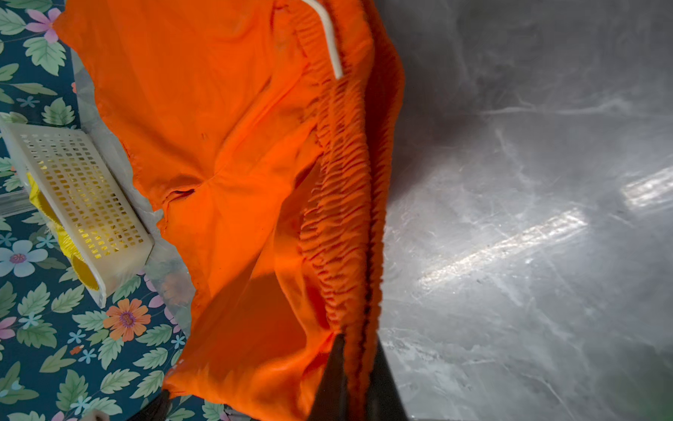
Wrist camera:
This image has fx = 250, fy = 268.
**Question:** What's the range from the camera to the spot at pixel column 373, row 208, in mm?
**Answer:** 99 mm.

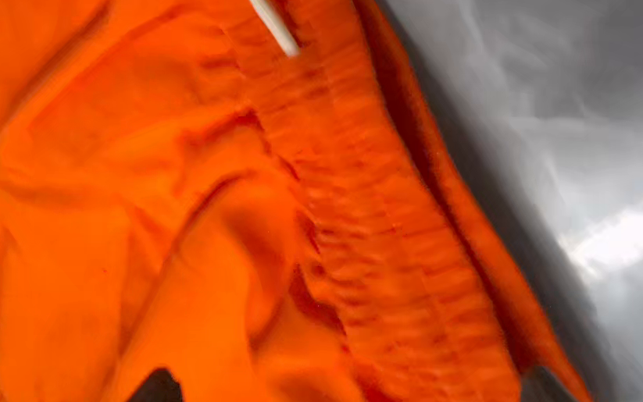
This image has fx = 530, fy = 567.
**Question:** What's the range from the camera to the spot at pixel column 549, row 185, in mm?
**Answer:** 141 mm.

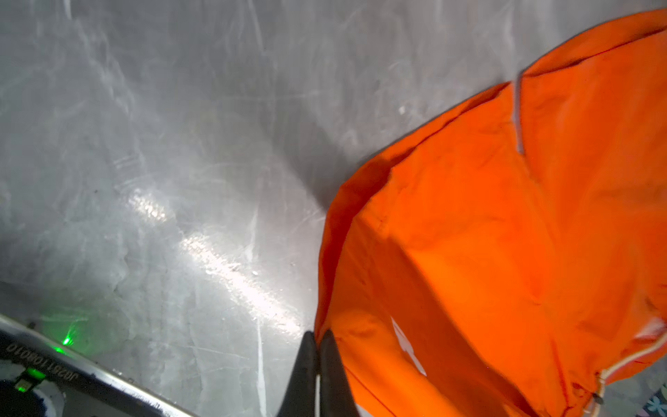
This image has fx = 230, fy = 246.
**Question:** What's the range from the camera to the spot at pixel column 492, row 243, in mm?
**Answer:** 240 mm.

